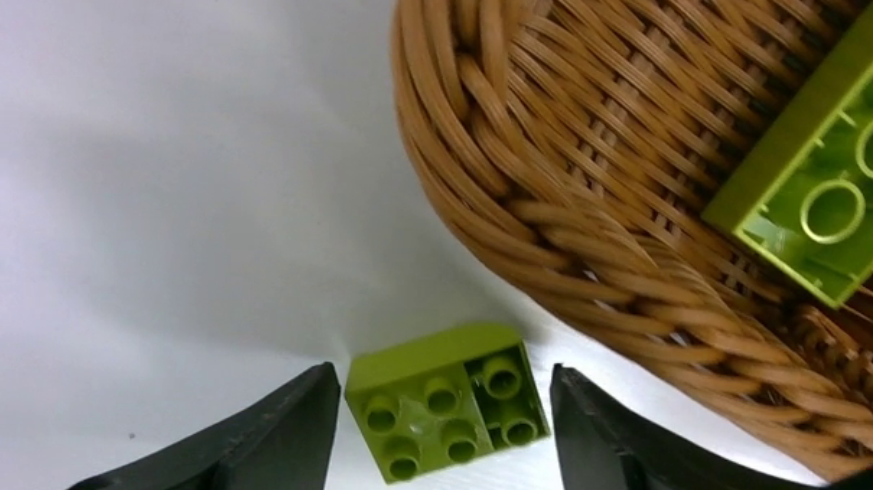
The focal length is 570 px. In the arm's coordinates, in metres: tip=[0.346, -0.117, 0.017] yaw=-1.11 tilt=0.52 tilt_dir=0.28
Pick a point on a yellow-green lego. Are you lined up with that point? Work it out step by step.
Yellow-green lego: pixel (448, 398)
Spot straight below the gripper: (441, 379)
Offset right in the image ≈ 0.001 m
Offset up in the image ≈ -0.003 m
Image right, in the arm's axes = (cos(yaw), sin(yaw)) = (cos(-1.11), sin(-1.11)) = (0.445, -0.896)
Image up, in the arm's axes = (-sin(yaw), cos(yaw)) = (0.896, 0.445)
Move = offset right × image right + offset up × image up = 0.001 × (0.445, -0.896) + (-0.003) × (0.896, 0.445) = (-0.002, -0.002) m
Target = tip + move = (0.346, -0.117) + (-0.002, -0.002) = (0.344, -0.119) m
Distance to move = √((-0.002)² + (-0.002)²) = 0.003 m
Lined up (within 0.02 m)? 0.003 < 0.02, so yes
